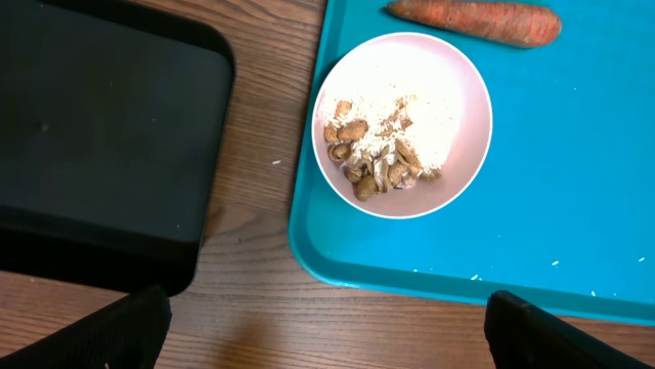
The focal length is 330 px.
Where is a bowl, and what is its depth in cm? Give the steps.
Pixel: (415, 56)
Edge pixels: (402, 33), (402, 218)
Apparent size = 218 - 33 = 185 px
True size ≈ 12.0 cm
Depth = focal length * true size / apparent size = 330 * 12.0 / 185 = 21.4 cm
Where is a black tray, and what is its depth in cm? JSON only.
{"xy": [117, 70], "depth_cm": 23.2}
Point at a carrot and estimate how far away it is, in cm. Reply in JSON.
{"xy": [519, 25], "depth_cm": 22.9}
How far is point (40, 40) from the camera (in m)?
0.223
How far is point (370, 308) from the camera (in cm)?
29.5
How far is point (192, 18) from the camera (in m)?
0.234
